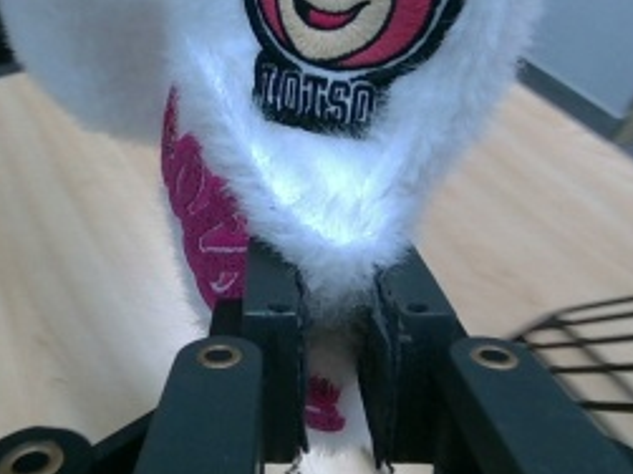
The point at (341,89) and the beanie at pixel (339,172) are 14 mm apart.
Behind the point at (283,334), at a greater camera distance, sits the point at (39,407), by 206 mm.
The beanie at pixel (339,172) lies at roughly 96 mm from the camera.
The segment joining the point at (498,71) and the point at (39,407) has a length of 289 mm.
From where the picture was taken, the point at (498,71) is about 90 mm away.
The camera is separated from the point at (273,122) by 98 mm.
The 3D distance between the point at (283,334) and the point at (127,253) comes to 304 mm.
